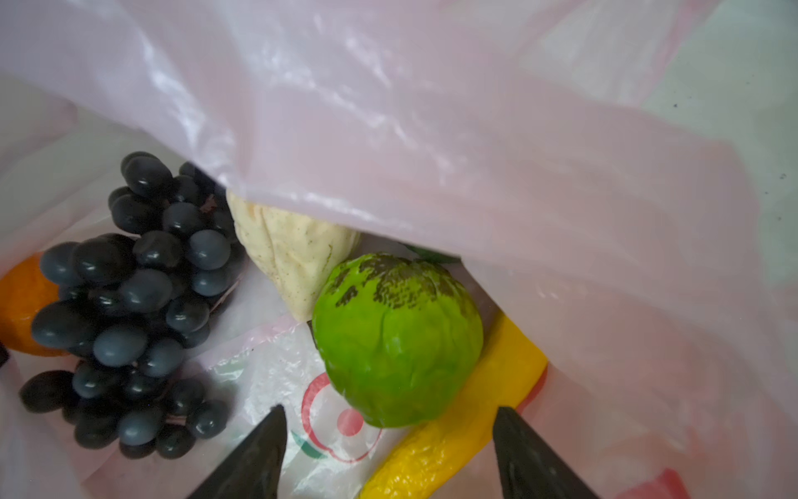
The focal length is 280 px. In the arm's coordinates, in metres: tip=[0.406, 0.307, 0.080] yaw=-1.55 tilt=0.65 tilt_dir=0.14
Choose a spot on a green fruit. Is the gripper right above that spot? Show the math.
Green fruit: at (397, 323)
Going straight down, the gripper lands at: (389, 418)
Offset right in the image ~ 0.004 m
Offset up in the image ~ 0.031 m
Image right, in the arm's axes = (cos(yaw), sin(yaw)) = (cos(-1.55), sin(-1.55)) = (0.021, -1.000)
Image up, in the arm's axes = (-sin(yaw), cos(yaw)) = (1.000, 0.021)
Move = offset right * image right + offset up * image up = 0.004 * (0.021, -1.000) + 0.031 * (1.000, 0.021) = (0.031, -0.003) m
New position = tip + move = (0.406, 0.307) + (0.031, -0.003) = (0.437, 0.304) m
Distance to move = sqrt(0.031**2 + (-0.003)**2) = 0.031 m
Lined up (within 0.02 m)? 0.031 >= 0.02, so no
